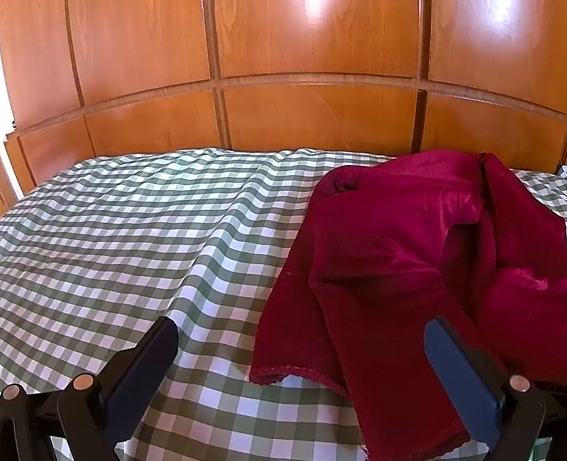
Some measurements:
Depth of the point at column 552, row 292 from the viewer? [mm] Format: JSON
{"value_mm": 193}

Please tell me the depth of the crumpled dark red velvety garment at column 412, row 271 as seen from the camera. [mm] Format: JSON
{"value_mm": 255}

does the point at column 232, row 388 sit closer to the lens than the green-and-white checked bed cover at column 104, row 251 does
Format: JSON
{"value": true}

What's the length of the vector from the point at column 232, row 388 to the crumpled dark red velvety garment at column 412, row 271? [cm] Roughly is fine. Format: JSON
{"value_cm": 19}

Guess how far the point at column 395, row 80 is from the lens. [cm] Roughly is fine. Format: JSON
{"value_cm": 48}

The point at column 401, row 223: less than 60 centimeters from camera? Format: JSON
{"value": true}

